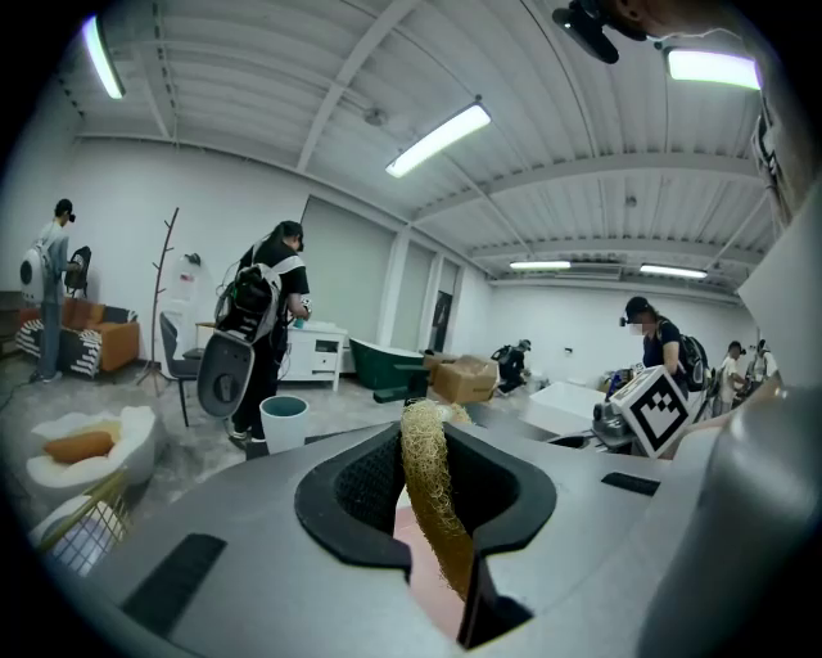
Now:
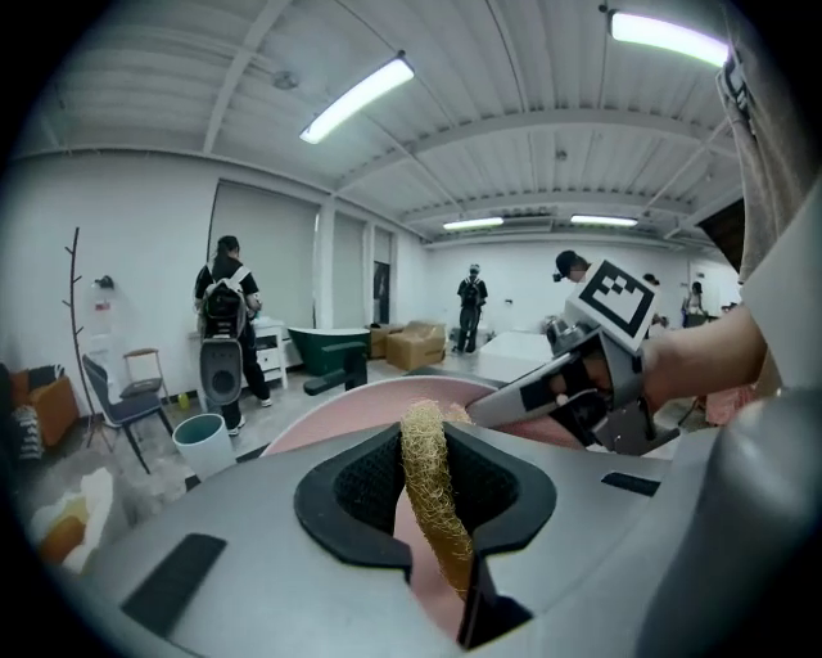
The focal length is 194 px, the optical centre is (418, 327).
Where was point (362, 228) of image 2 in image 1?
[432, 258]
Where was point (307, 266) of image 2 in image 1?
[377, 286]
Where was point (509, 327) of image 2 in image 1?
[565, 377]
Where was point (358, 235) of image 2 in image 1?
[427, 264]
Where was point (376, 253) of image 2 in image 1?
[442, 283]
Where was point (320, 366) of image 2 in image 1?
[370, 379]
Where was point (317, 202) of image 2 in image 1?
[394, 229]
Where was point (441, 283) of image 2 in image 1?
[501, 321]
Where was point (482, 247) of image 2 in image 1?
[547, 289]
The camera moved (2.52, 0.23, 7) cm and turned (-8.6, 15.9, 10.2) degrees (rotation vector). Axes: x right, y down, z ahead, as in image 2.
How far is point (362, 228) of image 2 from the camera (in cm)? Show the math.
Same point in image 1: (432, 258)
Lens distortion: too large to triangulate
Depth ≈ 349.1 cm
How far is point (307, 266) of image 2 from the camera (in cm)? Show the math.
Same point in image 1: (377, 286)
Lens distortion: too large to triangulate
Depth ≈ 271.6 cm
